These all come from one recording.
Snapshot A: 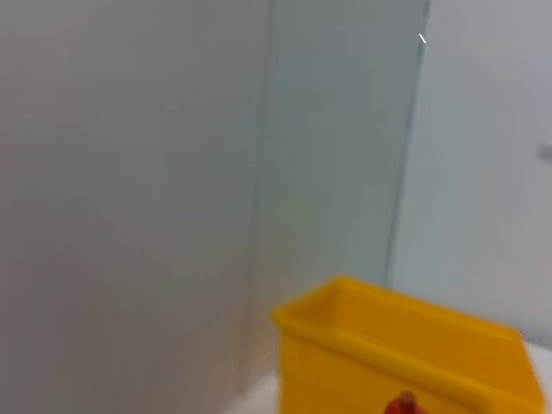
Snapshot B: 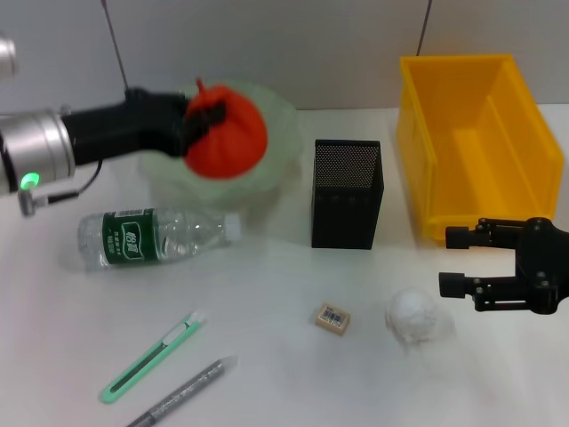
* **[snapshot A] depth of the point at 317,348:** 44.9 centimetres
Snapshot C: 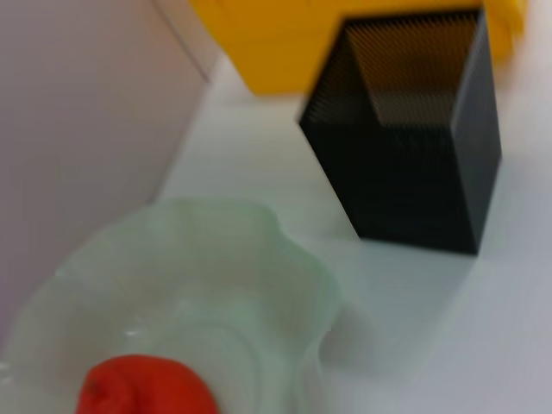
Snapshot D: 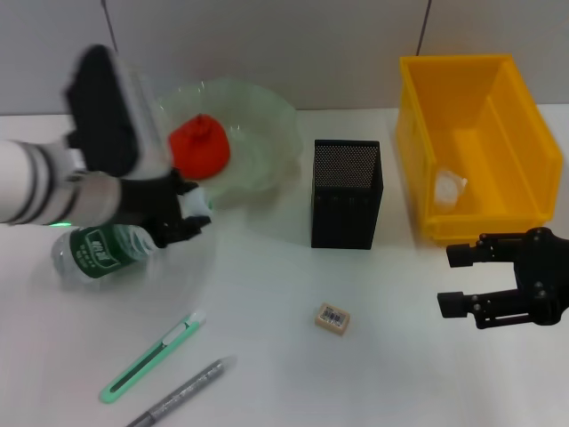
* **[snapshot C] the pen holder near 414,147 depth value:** 21.0 centimetres
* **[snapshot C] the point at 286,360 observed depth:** 27.0 centimetres
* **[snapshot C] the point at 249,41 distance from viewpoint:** 36.0 centimetres
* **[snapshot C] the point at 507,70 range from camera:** 29.9 centimetres
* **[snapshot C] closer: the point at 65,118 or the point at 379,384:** the point at 379,384
